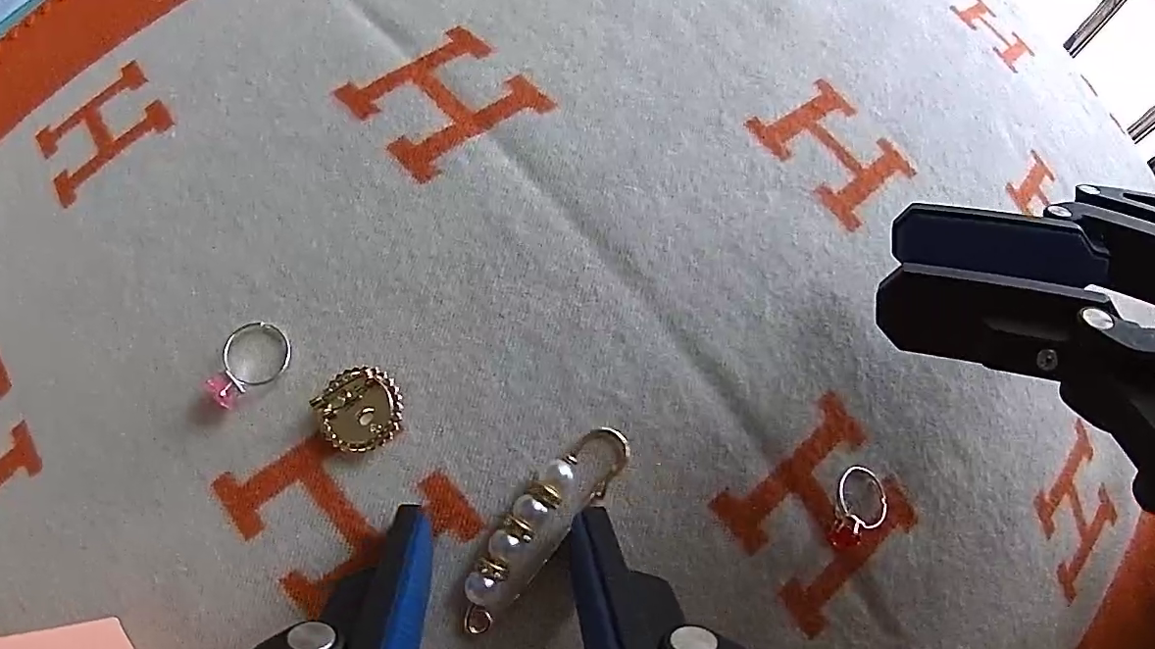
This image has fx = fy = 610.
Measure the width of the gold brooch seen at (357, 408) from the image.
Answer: 20 mm
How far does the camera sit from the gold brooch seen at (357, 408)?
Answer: 130 mm
